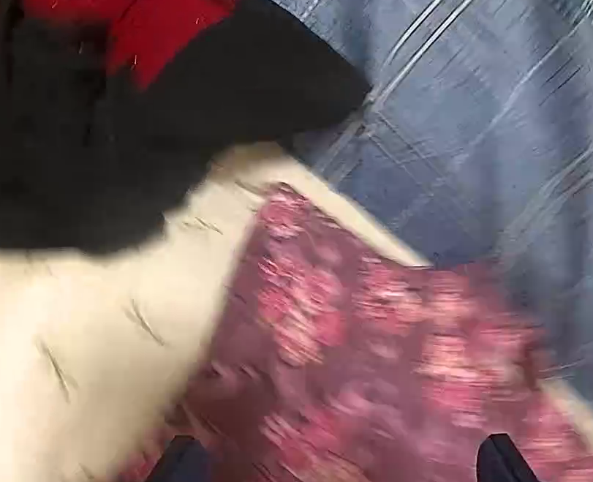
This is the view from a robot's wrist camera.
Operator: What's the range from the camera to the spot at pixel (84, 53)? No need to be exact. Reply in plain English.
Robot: The spot at pixel (84, 53) is at a depth of 200 mm.
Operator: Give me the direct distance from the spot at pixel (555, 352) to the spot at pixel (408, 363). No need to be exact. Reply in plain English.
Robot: The distance separating the spot at pixel (555, 352) and the spot at pixel (408, 363) is roughly 207 mm.
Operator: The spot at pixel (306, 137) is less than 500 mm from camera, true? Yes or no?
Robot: Yes
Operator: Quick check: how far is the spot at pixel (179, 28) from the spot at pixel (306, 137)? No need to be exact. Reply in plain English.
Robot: The distance separating the spot at pixel (179, 28) and the spot at pixel (306, 137) is roughly 120 mm.
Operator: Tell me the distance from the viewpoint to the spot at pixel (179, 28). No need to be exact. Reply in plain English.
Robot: Relative to the camera, the spot at pixel (179, 28) sits at a depth of 227 mm.
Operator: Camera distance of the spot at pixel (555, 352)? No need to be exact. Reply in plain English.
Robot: The z-distance from the camera to the spot at pixel (555, 352) is 367 mm.
